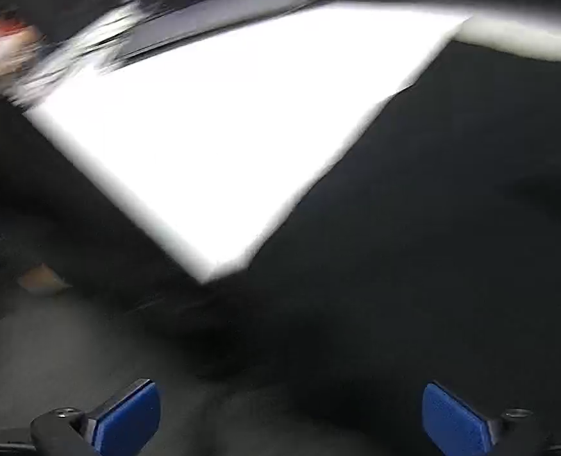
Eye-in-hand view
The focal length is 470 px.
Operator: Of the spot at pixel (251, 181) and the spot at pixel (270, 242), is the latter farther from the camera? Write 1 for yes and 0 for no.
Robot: 0
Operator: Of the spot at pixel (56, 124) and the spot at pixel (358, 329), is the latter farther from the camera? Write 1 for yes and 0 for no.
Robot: 0
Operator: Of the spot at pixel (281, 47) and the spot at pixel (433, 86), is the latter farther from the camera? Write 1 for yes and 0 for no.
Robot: 0
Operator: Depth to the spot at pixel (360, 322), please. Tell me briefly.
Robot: That's 11 inches.
